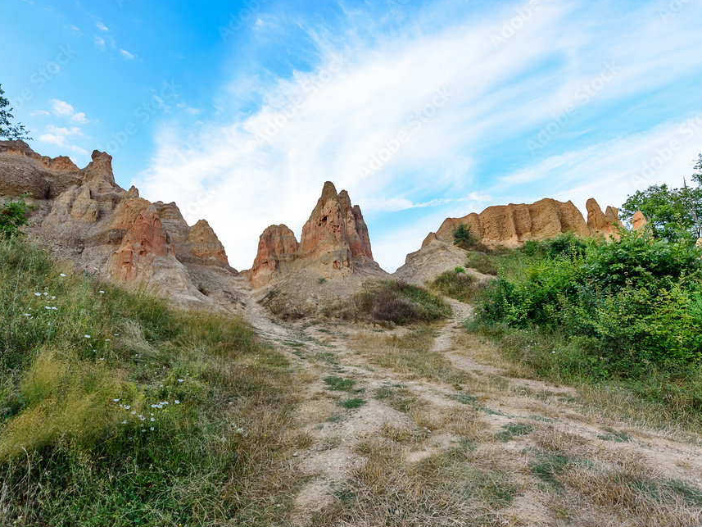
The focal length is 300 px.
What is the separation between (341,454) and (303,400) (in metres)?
1.63

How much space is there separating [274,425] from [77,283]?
464cm

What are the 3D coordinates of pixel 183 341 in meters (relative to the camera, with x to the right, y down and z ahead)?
(-3.20, 1.50, 5.71)

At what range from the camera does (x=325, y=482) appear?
233 cm

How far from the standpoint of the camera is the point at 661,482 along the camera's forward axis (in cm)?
209

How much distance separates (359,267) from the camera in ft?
79.9

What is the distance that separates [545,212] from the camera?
3391 cm

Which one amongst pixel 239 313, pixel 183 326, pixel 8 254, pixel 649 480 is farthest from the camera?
pixel 239 313

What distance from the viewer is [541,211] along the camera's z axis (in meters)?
34.3

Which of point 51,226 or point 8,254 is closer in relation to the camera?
point 8,254

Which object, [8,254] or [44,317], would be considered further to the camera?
[8,254]

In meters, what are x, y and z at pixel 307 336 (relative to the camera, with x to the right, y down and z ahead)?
(-1.88, 3.17, 12.91)

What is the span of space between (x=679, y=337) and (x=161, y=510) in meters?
6.90

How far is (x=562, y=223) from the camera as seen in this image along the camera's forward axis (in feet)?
109

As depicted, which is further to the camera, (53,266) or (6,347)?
(53,266)

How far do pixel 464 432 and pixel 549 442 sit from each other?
721 millimetres

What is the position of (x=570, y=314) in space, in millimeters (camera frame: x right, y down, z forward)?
(4784, 1123, 6569)

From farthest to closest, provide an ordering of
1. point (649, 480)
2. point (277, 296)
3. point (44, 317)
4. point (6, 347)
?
1. point (277, 296)
2. point (44, 317)
3. point (6, 347)
4. point (649, 480)

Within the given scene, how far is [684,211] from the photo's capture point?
2206cm

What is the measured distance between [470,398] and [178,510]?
3669mm

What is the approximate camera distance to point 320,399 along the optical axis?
4.35 meters

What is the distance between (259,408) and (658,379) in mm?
5713

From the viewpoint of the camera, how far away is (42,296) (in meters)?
4.06
